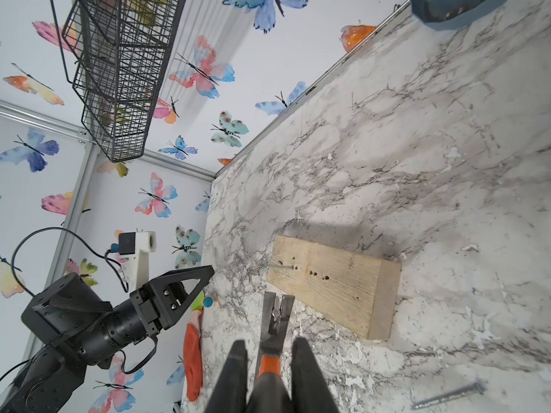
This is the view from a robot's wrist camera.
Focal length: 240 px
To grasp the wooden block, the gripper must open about 0.078 meters.
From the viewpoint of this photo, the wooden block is 0.273 meters away.
